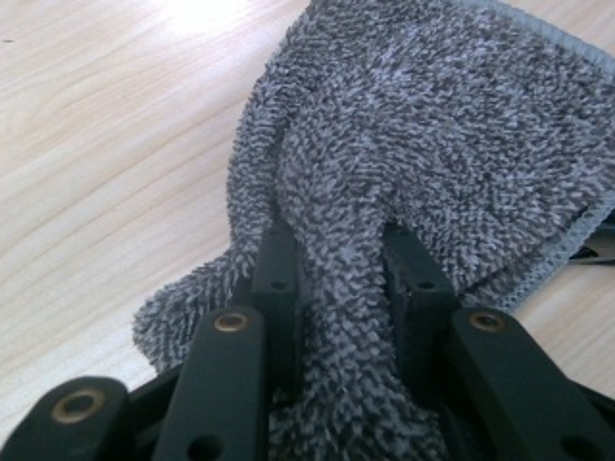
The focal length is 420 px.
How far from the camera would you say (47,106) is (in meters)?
0.184

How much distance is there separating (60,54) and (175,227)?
10.9 centimetres

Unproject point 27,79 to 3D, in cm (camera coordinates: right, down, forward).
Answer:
(-13.0, -7.0, 18.9)

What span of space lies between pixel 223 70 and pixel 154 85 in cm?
3.2

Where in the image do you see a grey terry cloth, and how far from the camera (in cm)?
(454,164), 11.2 cm

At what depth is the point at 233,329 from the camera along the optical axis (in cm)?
6.8

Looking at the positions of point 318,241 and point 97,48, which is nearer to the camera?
point 318,241

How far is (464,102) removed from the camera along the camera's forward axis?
0.117 meters

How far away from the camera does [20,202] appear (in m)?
0.168

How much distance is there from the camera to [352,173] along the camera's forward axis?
0.102 metres

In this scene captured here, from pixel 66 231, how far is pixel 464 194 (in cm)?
14.8

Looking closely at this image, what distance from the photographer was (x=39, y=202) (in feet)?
0.553

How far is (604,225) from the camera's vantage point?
138 millimetres

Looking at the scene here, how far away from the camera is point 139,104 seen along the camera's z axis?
18.5 centimetres

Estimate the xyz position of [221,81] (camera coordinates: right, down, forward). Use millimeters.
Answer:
(-39, -68, 189)

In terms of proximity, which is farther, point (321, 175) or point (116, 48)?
point (116, 48)

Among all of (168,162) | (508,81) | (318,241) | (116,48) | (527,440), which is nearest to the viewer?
(527,440)

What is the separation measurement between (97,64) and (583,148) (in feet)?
0.648
